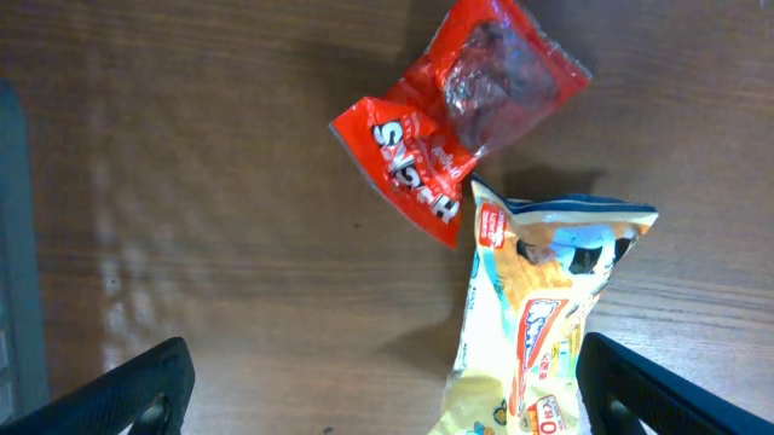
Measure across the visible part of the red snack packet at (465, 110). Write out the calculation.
Physical size ≈ 14.1 cm
Edges: (383, 194), (541, 33)
Size in the image = sqrt((541 - 383)^2 + (194 - 33)^2) = 226 px
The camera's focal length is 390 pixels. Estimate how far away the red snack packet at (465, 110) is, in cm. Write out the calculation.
Distance = focal length * physical size / size in the image = 390 * 14.1 / 226 = 24.3 cm
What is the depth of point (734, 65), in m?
0.282
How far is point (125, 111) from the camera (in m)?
0.275
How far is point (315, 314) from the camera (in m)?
0.309
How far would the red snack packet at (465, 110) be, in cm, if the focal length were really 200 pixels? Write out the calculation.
Distance = focal length * physical size / size in the image = 200 * 14.1 / 226 = 12.5 cm
